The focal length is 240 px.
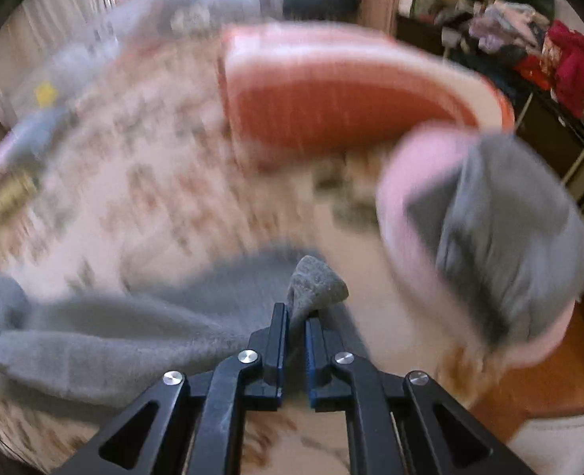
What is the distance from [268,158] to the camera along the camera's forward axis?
10.30 inches

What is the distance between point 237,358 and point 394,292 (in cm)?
17.3

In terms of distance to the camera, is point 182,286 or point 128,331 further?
point 182,286

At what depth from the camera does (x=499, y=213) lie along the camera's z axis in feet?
0.410

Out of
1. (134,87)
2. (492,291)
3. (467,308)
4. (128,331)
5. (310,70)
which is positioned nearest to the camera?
(492,291)

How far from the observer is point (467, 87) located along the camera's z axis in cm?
25.8

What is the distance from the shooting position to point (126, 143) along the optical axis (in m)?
0.405

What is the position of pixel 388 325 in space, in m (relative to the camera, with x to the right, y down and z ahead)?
(0.084, 0.075, 0.190)

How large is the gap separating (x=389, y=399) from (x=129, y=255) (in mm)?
302

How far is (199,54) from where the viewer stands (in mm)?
696

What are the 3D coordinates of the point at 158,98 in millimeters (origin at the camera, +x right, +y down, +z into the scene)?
(-358, -378, 505)

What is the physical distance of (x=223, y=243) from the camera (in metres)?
0.248

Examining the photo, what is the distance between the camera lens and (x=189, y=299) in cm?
18.9

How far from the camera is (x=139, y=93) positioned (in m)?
0.562

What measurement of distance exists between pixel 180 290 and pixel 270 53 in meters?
0.351

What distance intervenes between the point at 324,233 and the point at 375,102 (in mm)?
176

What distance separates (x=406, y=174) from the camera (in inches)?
8.51

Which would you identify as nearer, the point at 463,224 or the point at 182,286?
the point at 463,224

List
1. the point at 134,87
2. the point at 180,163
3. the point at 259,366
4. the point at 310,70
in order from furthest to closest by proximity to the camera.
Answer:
the point at 134,87 > the point at 180,163 > the point at 310,70 > the point at 259,366

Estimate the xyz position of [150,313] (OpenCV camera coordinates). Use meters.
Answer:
(-0.116, 0.061, 0.168)

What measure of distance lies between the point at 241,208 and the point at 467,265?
22.8cm

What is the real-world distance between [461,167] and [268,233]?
196 mm

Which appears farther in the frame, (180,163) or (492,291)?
(180,163)
